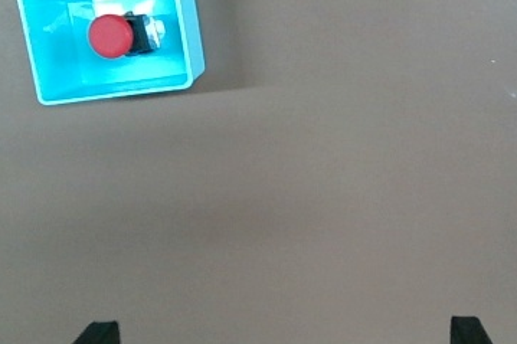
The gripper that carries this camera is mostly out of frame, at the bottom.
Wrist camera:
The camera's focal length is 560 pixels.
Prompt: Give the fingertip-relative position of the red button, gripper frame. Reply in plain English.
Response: Approximately 6.9 inches to the left, 4.5 inches up and 13.0 inches forward.

